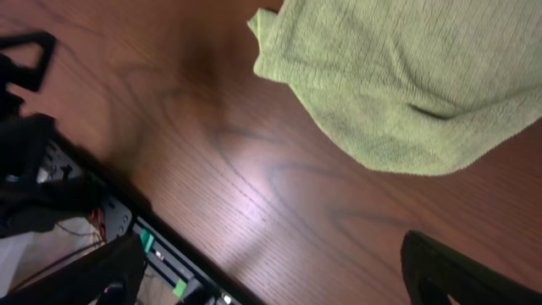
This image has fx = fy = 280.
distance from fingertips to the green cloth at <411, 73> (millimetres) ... 272
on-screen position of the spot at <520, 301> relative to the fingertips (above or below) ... below
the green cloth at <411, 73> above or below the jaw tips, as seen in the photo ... above
